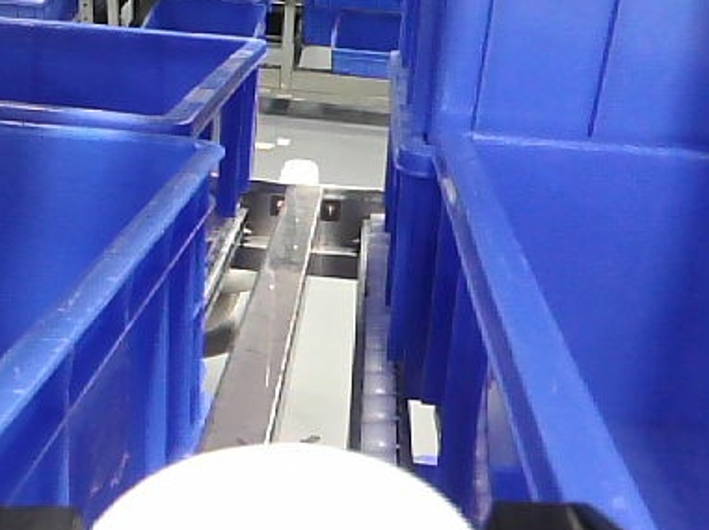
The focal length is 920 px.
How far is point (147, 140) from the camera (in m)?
0.52
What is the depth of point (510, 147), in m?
0.51
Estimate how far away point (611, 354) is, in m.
0.54
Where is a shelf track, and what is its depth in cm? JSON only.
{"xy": [272, 352], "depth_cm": 60.8}
